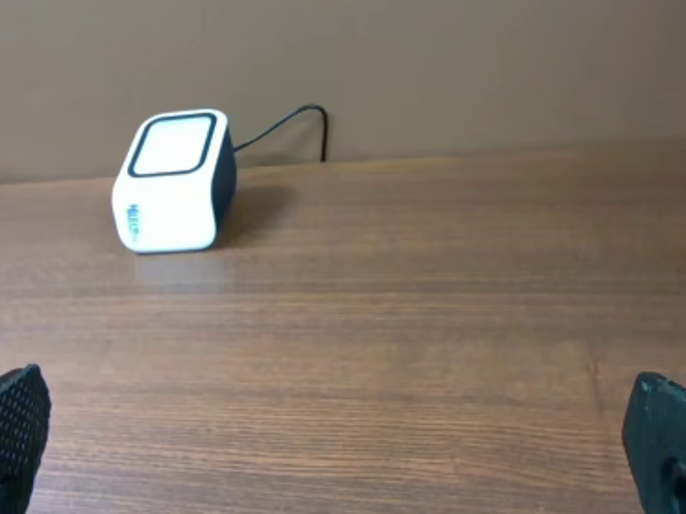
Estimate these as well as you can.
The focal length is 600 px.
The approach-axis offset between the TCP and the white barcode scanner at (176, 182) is 38.1 cm.
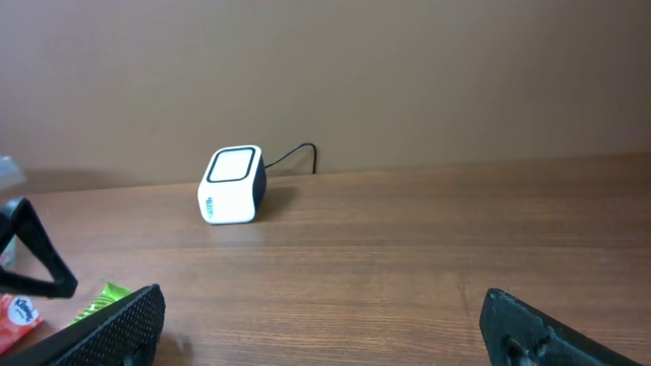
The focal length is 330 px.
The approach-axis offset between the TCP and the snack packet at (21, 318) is 18.4 cm.
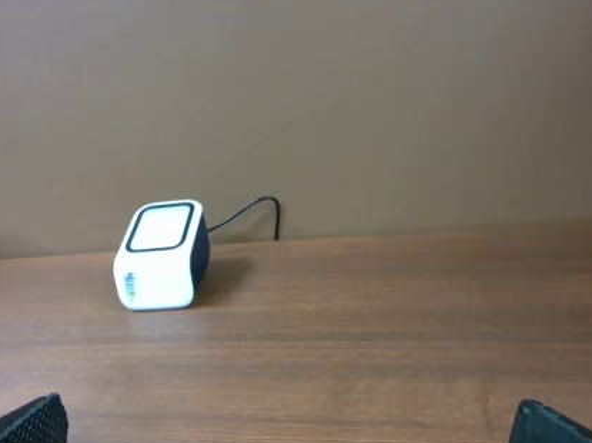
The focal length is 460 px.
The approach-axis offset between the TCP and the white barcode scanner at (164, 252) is 38.5 cm.
